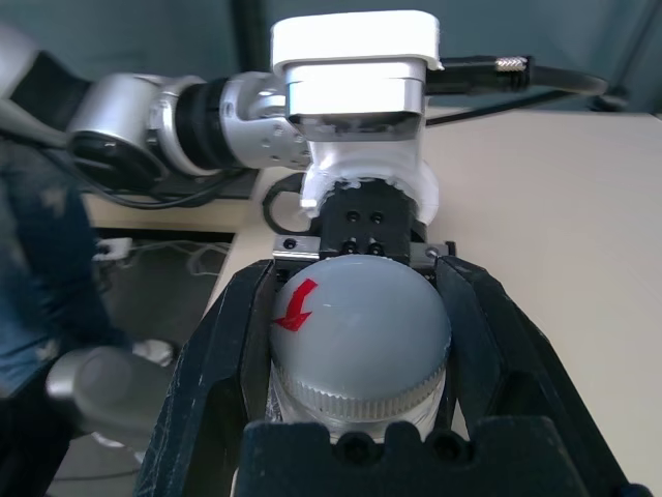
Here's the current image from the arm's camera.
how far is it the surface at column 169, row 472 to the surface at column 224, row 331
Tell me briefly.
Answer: About 31 millimetres.
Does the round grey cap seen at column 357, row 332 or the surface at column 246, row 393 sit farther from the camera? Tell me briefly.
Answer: The round grey cap seen at column 357, row 332 is the farther one.
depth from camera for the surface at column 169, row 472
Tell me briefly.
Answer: Its depth is about 62 millimetres.
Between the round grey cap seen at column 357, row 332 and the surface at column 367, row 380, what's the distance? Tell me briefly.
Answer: Close to 12 millimetres.
